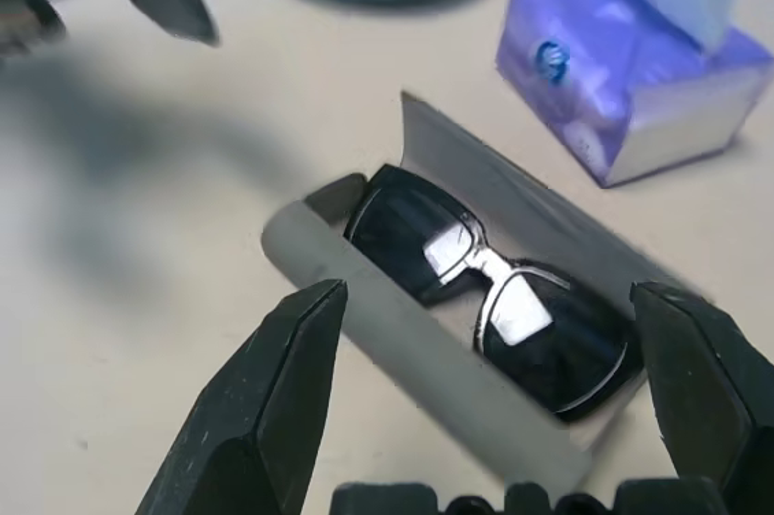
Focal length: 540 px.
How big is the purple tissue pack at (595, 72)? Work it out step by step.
Real size ~ 14.6 cm
Endpoints: (504, 28), (732, 138)
Size in the image = sqrt((732 - 504)**2 + (138 - 28)**2) = 253 px
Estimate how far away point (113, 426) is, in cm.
18.2
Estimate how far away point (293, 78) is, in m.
0.310
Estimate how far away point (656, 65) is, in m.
0.256
